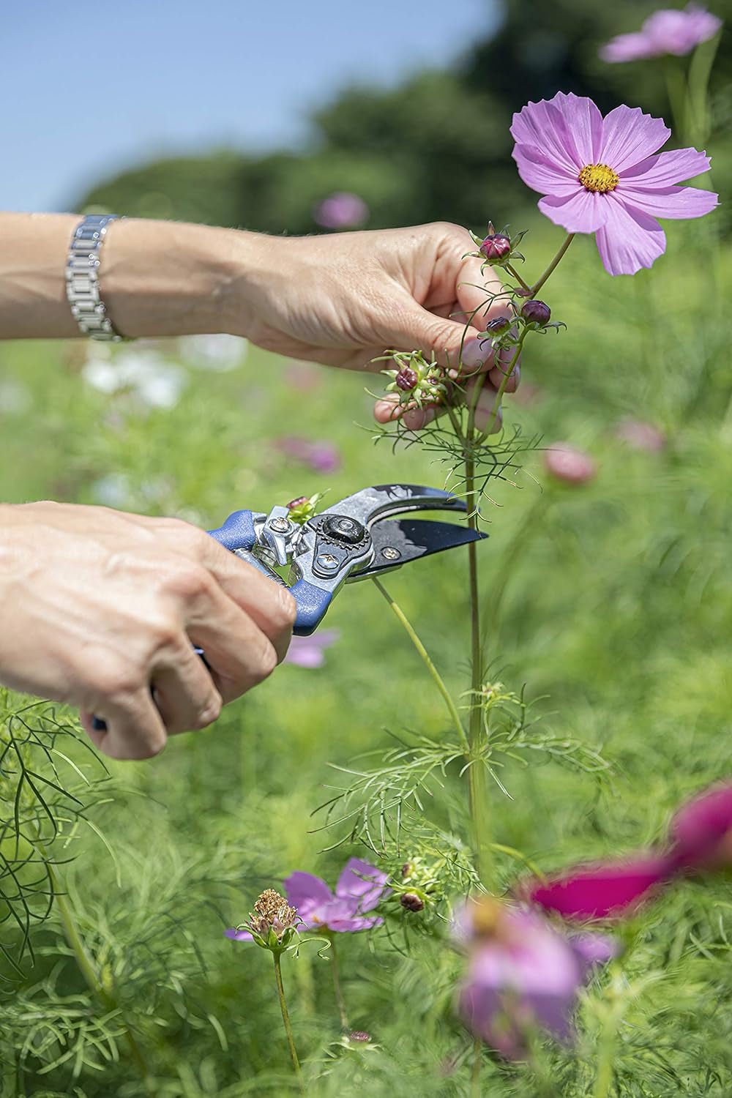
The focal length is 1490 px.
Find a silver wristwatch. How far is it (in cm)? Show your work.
Position in the image: (89, 278)
Opposite edges: (86, 217), (92, 338)
Size in the image = sqrt((92 - 86)**2 + (338 - 217)**2) = 121 px
Physical size ~ 6.3 cm
Distance from the camera = focal length * physical size / size in the image = 1490 * 6.3 / 121 = 77.6 cm
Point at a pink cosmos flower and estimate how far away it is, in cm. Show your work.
Position in the image: (608, 177)
Opposite edges: (514, 116), (700, 217)
Size in the image = sqrt((700 - 514)**2 + (217 - 116)**2) = 212 px
Physical size ~ 7.7 cm
Distance from the camera = focal length * physical size / size in the image = 1490 * 7.7 / 212 = 54.1 cm
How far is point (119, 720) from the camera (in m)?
0.507
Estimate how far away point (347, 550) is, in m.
0.607
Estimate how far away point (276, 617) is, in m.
0.547
